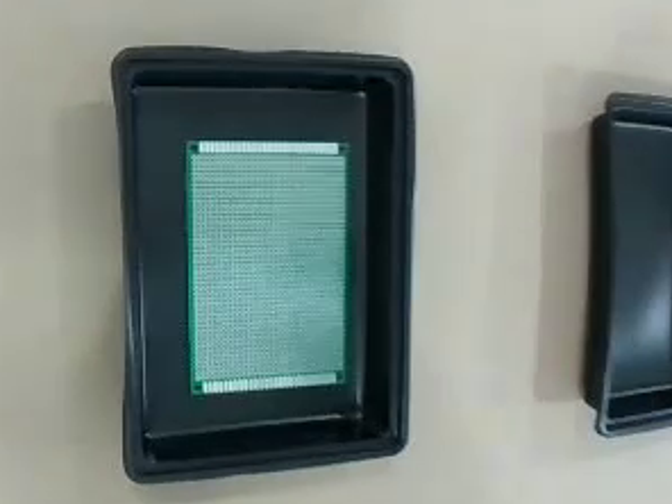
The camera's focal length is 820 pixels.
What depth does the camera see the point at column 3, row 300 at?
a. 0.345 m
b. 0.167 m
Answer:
a
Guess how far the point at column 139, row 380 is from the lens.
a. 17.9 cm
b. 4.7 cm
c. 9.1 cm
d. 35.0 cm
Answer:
d
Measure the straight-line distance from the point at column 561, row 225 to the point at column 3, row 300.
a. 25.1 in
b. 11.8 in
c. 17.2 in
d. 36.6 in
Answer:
b
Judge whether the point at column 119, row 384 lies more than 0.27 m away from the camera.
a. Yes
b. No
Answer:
a
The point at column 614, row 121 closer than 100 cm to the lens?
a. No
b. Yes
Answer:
b
